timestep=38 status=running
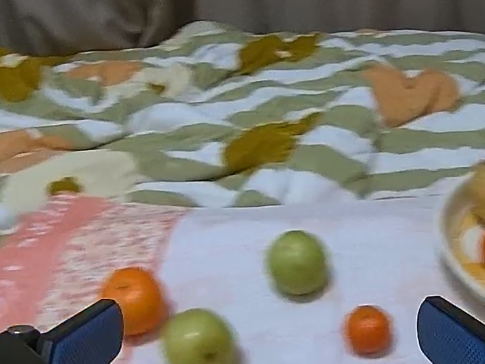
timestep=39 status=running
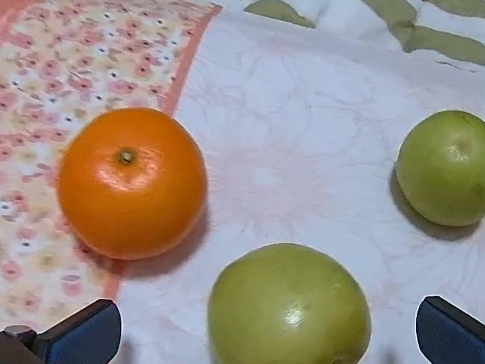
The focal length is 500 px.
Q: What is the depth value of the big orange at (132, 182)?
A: Measured from the camera, the big orange at (132, 182) is 6.6 inches away.
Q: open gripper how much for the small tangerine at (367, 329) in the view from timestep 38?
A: The small tangerine at (367, 329) in the view from timestep 38 is approximately 1.4 inches in width.
